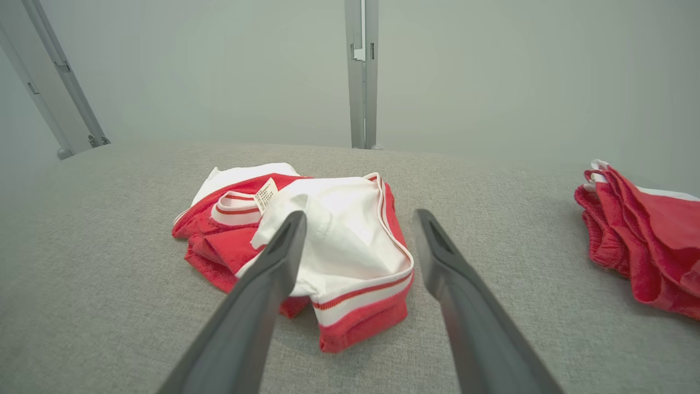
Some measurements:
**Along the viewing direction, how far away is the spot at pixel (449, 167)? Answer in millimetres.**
Depth: 391 mm.

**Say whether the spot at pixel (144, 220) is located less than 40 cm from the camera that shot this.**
Yes

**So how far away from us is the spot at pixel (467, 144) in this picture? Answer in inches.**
Roughly 28.6 in from the viewpoint.

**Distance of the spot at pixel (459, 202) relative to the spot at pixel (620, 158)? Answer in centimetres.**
Roughly 65.4 cm.

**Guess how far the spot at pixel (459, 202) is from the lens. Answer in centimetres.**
31.1 cm or so.

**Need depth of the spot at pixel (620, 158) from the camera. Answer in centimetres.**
Depth: 64.9 cm.

